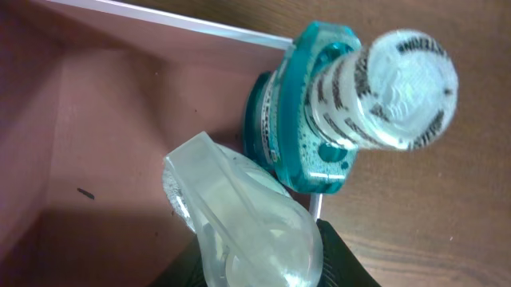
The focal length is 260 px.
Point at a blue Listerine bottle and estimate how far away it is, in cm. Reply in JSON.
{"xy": [350, 98], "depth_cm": 6.8}
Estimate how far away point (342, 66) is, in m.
0.07
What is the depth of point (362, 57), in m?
0.07
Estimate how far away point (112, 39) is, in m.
0.19
